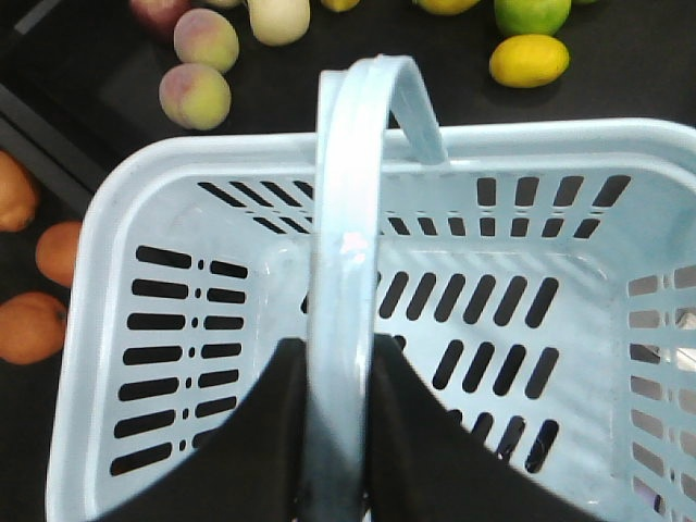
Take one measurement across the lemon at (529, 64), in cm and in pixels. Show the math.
Actual span ~ 5.3 cm
Edge pixels: (529, 35), (529, 87)
Span in the image = 87 - 35 = 52 px
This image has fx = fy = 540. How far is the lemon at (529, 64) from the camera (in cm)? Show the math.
Depth = focal length * actual span / span in the image = 540 * 5.3 / 52 = 55.0 cm
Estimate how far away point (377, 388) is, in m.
0.096
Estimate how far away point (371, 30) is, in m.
0.668
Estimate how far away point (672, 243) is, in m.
0.227
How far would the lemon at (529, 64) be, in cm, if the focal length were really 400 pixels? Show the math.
Depth = focal length * actual span / span in the image = 400 * 5.3 / 52 = 40.8 cm
